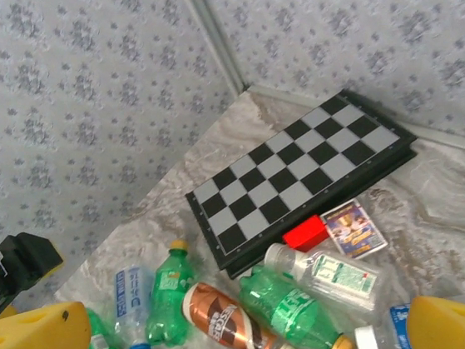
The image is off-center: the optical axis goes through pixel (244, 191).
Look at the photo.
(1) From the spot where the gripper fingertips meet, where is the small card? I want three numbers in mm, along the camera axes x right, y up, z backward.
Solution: (156, -29, -361)
